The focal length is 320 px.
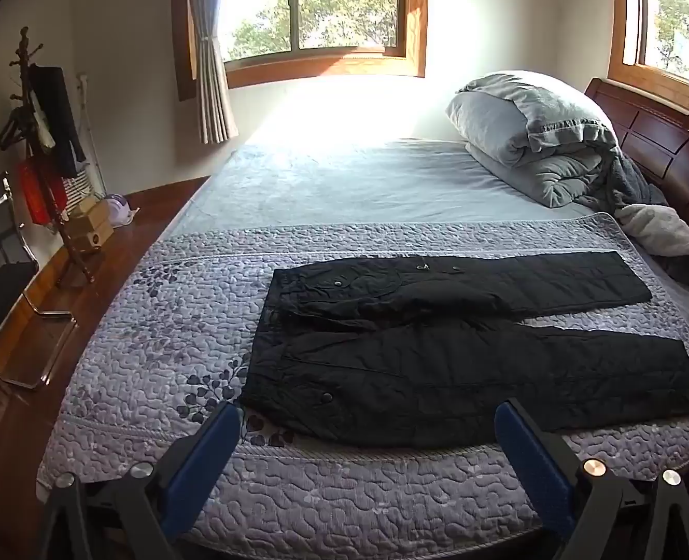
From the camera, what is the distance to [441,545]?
10.96 inches

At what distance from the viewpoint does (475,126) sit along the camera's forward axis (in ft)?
3.854

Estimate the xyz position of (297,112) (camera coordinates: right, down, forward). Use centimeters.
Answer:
(-33.7, -116.0, 194.7)

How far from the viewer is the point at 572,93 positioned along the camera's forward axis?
84.0 cm

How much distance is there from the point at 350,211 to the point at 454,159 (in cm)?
68.4

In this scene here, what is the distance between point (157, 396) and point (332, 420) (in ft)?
1.003

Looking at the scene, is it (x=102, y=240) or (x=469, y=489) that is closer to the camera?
(x=469, y=489)

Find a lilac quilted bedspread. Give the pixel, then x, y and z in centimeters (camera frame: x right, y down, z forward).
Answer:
[171, 332], at (-34.9, 9.7, 56.1)

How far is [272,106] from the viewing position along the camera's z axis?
1.911 meters

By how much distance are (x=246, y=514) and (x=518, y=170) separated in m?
1.288

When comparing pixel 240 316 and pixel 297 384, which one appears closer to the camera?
pixel 297 384

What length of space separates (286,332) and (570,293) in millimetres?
607

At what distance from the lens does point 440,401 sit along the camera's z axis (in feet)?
1.375

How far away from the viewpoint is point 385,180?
1.145m

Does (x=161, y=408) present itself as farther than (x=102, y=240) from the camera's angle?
No

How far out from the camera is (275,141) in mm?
1605

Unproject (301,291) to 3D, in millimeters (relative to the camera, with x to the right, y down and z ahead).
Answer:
(-85, 21, 616)

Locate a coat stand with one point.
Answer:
[46, 154]

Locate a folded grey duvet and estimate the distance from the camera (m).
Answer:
[533, 133], 0.888 m

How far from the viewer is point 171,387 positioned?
1.502 feet
